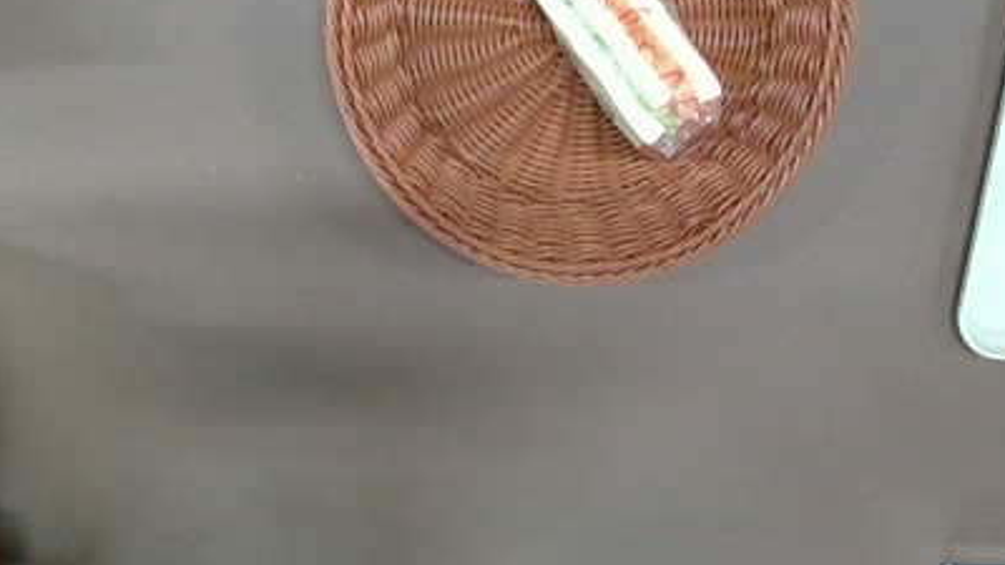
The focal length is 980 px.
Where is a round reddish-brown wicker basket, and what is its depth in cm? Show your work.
Pixel: (473, 121)
Edges: (330, 8), (855, 8)
Span in pixels = 855 - 330 = 525 px
Physical span ≈ 29.0 cm
Distance = focal length · physical span / span in pixels = 980 · 29.0 / 525 = 54.1 cm
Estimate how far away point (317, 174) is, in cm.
62.1
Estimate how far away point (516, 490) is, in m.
0.69
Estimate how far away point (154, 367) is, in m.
0.66
